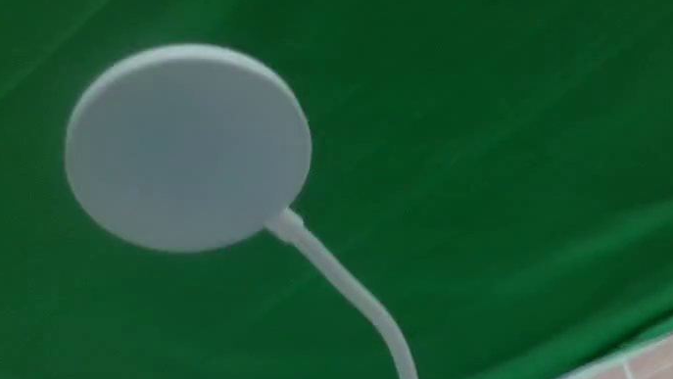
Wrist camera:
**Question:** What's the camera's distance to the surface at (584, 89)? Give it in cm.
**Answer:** 62.3

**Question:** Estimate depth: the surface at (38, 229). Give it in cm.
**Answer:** 65.5

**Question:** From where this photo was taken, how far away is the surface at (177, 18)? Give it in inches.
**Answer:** 23.9

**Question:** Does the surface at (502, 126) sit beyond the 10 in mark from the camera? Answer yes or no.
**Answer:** Yes

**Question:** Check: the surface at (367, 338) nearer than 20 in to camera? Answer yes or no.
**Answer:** No

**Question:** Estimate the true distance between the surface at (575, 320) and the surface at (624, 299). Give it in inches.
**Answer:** 1.6

